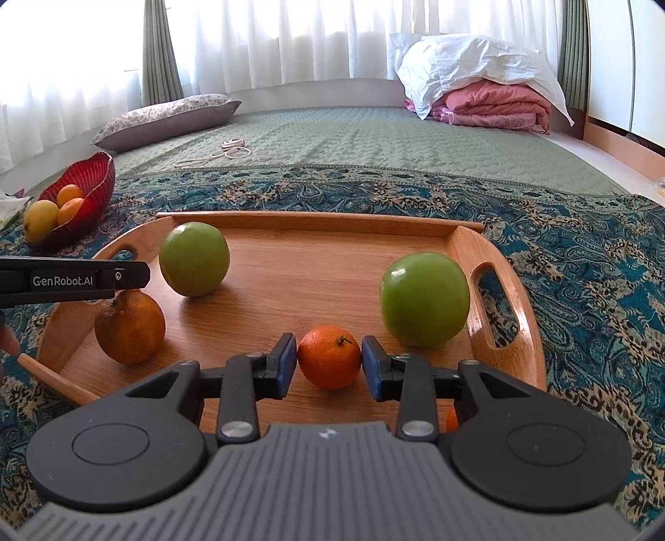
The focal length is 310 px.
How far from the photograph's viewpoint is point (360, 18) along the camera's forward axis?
3.757ft

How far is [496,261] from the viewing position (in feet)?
0.71

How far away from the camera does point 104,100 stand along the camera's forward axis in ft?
3.48

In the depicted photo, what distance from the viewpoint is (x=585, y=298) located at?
0.715 feet

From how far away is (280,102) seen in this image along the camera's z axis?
1.47 m

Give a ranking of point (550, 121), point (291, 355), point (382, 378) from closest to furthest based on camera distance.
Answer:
1. point (382, 378)
2. point (291, 355)
3. point (550, 121)

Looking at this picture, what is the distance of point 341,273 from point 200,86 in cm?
172.6

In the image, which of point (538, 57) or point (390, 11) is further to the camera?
point (390, 11)

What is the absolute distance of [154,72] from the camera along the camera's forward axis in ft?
4.05

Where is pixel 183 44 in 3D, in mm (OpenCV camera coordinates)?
(-816, -1237, 1275)

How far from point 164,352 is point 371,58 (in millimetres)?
1544

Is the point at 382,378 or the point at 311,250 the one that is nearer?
the point at 382,378

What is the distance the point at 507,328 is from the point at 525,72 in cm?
124.6

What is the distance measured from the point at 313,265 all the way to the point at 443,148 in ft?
1.92

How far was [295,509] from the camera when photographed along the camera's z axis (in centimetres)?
3.6

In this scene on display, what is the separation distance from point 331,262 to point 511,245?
184mm

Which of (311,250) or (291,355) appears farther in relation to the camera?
(311,250)

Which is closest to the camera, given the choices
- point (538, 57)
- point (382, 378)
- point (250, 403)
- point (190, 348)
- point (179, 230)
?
point (250, 403)

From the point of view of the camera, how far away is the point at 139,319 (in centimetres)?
16.9

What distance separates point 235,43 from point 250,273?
1616 millimetres

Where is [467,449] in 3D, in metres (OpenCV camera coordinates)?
(0.027, 0.035, 0.048)

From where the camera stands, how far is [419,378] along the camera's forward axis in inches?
3.23

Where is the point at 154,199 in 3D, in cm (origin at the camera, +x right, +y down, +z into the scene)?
(-29.2, -11.0, 45.6)
